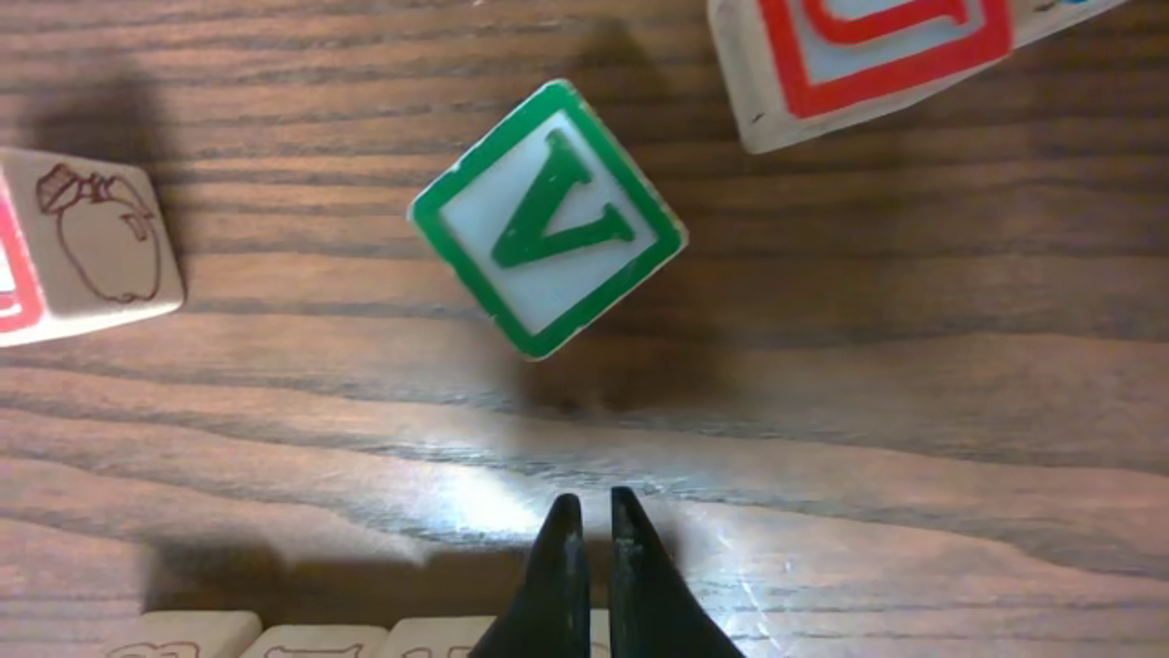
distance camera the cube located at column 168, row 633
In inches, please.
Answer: 5 inches
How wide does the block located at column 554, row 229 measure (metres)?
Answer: 0.03 metres
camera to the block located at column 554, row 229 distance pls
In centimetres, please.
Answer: 8 centimetres
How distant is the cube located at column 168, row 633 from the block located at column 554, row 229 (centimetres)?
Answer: 12 centimetres
